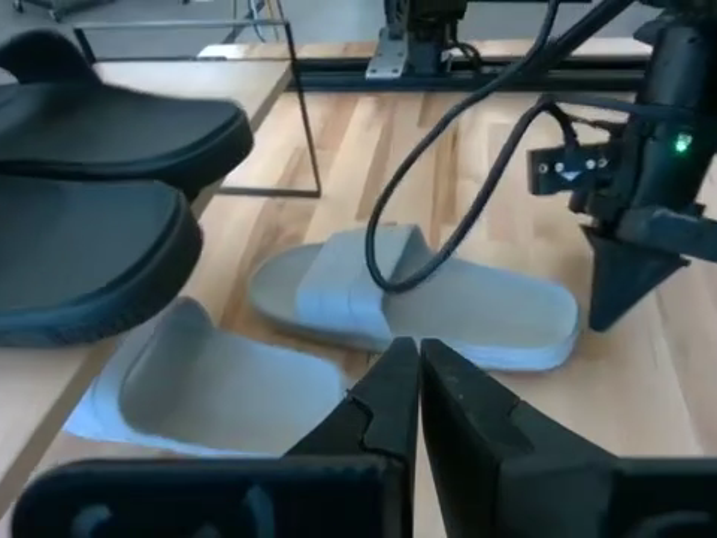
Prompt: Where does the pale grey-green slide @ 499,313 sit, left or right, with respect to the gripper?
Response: Right!

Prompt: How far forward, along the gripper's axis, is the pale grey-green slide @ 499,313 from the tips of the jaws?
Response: I'd say 25.6 centimeters.

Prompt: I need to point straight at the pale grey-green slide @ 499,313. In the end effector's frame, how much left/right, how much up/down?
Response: The gripper should go 9.0 centimeters to the right and 10.6 centimeters down.

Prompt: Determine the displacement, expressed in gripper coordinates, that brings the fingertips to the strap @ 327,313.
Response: The fingertips will meet the strap @ 327,313 after a gripper-frame move of 4.6 centimeters to the left, 10.0 centimeters down and 24.4 centimeters forward.

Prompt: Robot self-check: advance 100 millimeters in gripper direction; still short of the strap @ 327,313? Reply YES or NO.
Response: YES

